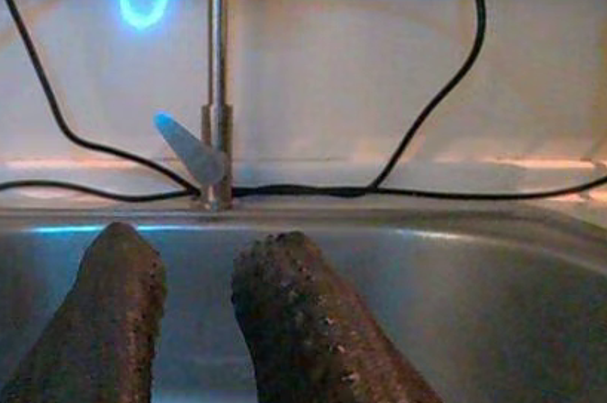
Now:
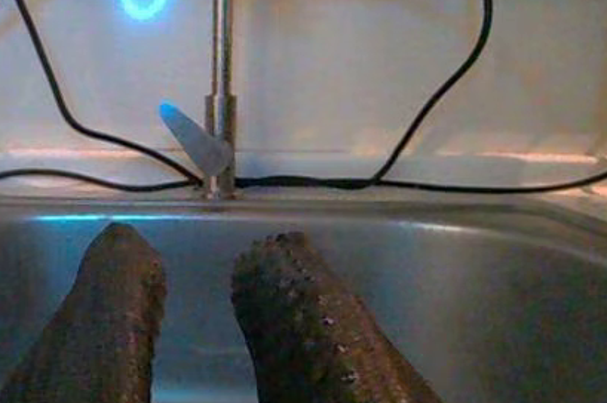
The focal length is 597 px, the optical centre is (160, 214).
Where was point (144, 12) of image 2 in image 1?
[142, 23]
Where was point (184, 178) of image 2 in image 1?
[182, 188]
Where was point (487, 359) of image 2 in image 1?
[486, 366]
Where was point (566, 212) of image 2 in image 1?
[562, 218]
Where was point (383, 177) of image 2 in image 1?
[380, 184]
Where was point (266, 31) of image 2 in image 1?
[261, 41]
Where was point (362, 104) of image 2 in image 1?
[359, 112]
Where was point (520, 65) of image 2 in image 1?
[515, 72]
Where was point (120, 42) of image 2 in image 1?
[117, 53]
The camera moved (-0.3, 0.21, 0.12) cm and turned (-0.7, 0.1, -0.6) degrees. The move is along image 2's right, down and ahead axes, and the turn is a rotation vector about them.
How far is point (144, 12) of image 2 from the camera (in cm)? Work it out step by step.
Same point in image 1: (142, 23)
Lens distortion: small
Without the rotation = (142, 23) rotated by (0.7, -0.1, 0.6) degrees = (143, 15)
Shift in y = 15 − 12 = 3 px, too small to triangulate
Depth ≈ 51.8 cm
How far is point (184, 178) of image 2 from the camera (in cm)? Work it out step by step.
Same point in image 1: (182, 188)
Lens distortion: small
Without the rotation = (182, 188) rotated by (0.7, -0.1, 0.6) degrees = (181, 181)
Shift in x = 181 − 184 = -3 px, too small to triangulate
Depth ≈ 53.0 cm
